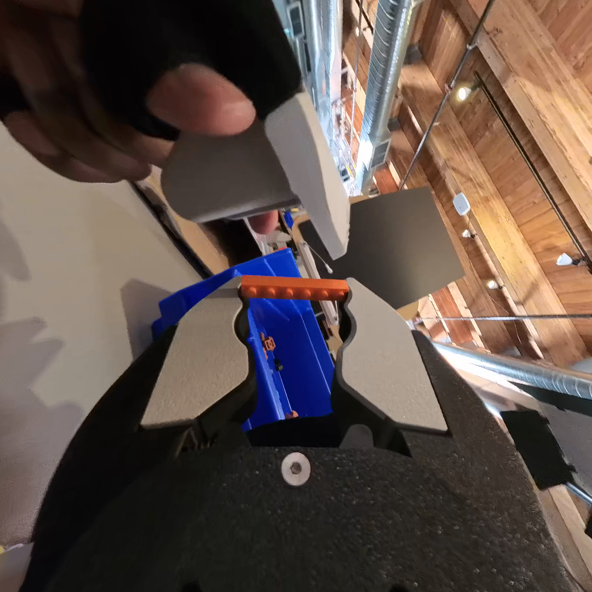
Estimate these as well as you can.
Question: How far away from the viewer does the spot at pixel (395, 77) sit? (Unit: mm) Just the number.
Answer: 3039

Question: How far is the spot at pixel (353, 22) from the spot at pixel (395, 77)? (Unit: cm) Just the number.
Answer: 278.0

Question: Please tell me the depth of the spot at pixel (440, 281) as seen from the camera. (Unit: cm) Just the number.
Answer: 66.5

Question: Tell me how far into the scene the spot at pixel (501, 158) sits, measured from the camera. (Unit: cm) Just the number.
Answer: 289.3

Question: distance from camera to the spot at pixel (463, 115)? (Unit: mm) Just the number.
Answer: 3164

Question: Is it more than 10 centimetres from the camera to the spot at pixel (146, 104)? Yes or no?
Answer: No

